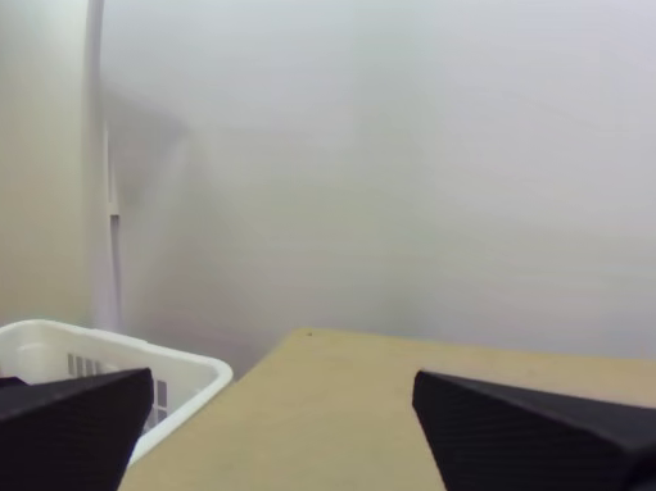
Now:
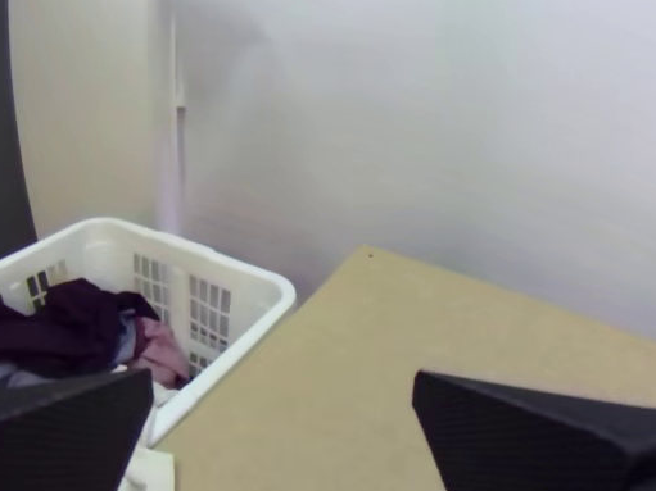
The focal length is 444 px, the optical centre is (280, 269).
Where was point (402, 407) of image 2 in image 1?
[361, 455]
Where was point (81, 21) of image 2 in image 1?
[21, 128]
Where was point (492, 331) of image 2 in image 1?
hidden
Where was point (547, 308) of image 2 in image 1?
[504, 352]
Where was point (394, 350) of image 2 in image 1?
[351, 401]
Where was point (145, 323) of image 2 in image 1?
hidden
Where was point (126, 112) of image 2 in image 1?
[62, 219]
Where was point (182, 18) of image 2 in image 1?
[115, 121]
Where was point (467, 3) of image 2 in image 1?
[378, 72]
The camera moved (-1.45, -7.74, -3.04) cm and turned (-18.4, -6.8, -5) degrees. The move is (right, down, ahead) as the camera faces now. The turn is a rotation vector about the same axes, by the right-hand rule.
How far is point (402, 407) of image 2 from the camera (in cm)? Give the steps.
Same point in image 1: (361, 455)
Lens distortion: too large to triangulate
Estimated depth ≈ 37.0 cm
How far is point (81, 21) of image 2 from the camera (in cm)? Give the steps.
Same point in image 1: (21, 128)
Lens distortion: too large to triangulate
Estimated depth ≈ 74.2 cm
